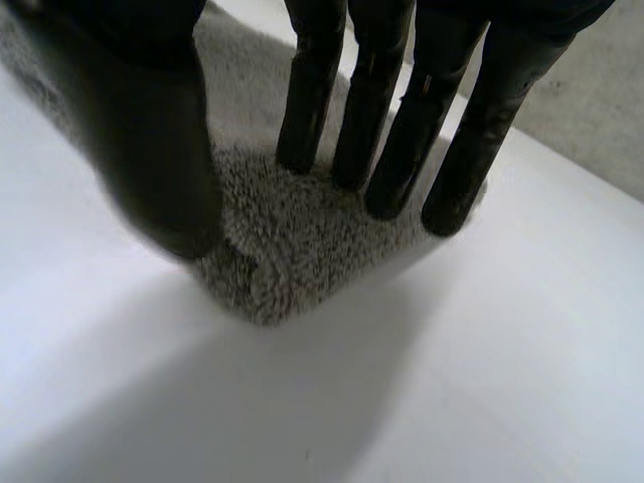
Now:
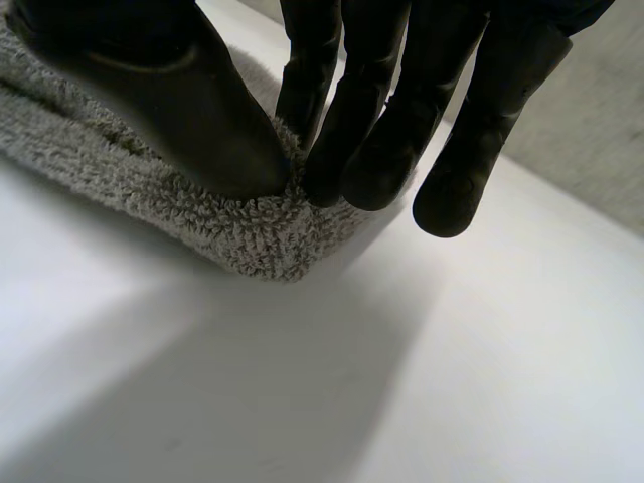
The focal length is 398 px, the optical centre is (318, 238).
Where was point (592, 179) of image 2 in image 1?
out of view
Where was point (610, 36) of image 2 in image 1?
out of view
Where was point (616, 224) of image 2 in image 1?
out of view
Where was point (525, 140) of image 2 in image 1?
[598, 145]
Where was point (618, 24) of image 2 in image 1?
out of view
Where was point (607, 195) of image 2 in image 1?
out of view
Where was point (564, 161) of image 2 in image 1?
[641, 168]
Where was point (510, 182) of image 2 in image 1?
[581, 190]
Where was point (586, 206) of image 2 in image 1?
out of view
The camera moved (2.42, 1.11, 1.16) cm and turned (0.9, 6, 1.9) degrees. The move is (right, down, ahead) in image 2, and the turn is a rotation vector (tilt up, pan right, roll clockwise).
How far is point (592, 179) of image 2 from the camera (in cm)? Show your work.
Match in image 1: out of view, so can't triangulate
Estimated depth ~ 55.0 cm
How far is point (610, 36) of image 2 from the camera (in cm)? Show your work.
Match in image 1: out of view, so can't triangulate
Estimated depth ~ 49.2 cm
